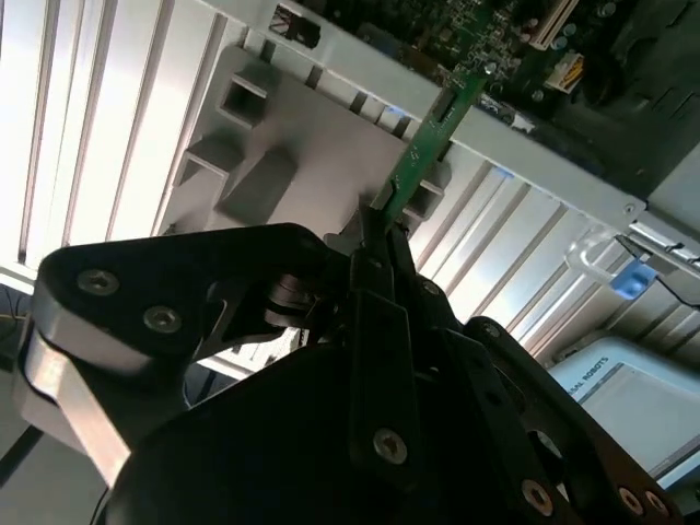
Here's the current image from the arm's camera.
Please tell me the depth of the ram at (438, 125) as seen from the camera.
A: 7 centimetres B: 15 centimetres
B
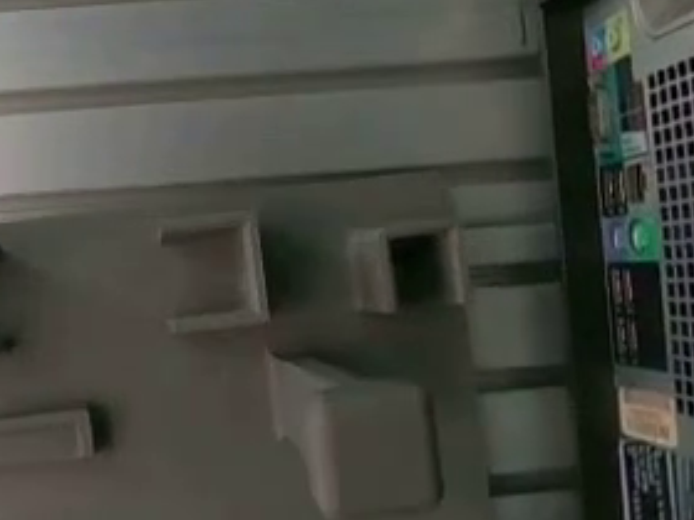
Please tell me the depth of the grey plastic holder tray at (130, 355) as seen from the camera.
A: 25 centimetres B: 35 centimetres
B
